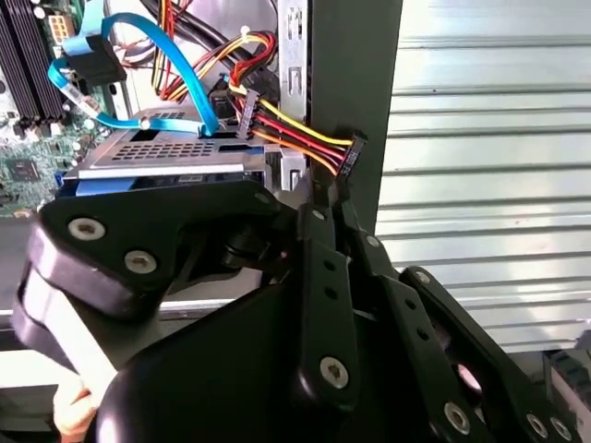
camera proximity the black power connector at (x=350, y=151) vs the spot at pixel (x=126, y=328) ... The spot at pixel (x=126, y=328)
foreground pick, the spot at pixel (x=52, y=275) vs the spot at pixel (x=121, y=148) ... The spot at pixel (x=52, y=275)
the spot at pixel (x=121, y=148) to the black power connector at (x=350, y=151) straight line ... 152 mm
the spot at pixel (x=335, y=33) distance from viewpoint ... 146 mm
